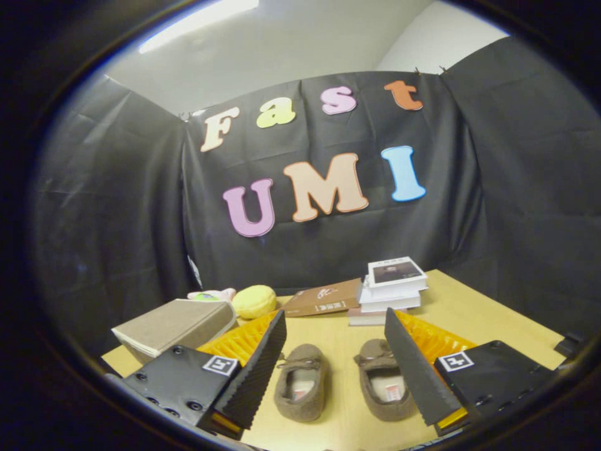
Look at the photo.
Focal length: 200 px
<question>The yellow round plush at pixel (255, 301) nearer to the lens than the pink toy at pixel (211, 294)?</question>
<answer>Yes.</answer>
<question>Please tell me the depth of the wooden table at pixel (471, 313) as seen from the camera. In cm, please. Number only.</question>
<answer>34.4</answer>
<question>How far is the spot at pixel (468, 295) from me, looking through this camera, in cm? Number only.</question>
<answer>43.7</answer>
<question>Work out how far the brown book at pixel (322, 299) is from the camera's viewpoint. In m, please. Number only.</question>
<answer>0.594</answer>
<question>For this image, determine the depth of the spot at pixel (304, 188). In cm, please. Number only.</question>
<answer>103.2</answer>
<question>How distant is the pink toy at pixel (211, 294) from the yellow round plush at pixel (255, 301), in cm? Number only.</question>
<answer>23.0</answer>
